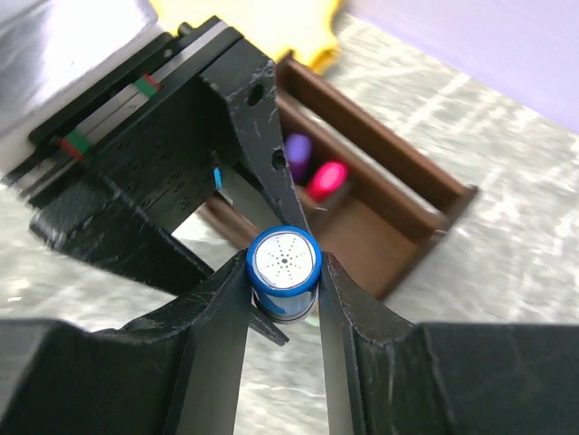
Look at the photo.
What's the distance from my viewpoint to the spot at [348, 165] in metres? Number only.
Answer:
0.270
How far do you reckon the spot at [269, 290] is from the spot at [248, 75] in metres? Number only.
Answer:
0.063
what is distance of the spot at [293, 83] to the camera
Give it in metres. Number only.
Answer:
0.299
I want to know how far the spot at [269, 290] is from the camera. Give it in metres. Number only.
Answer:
0.100
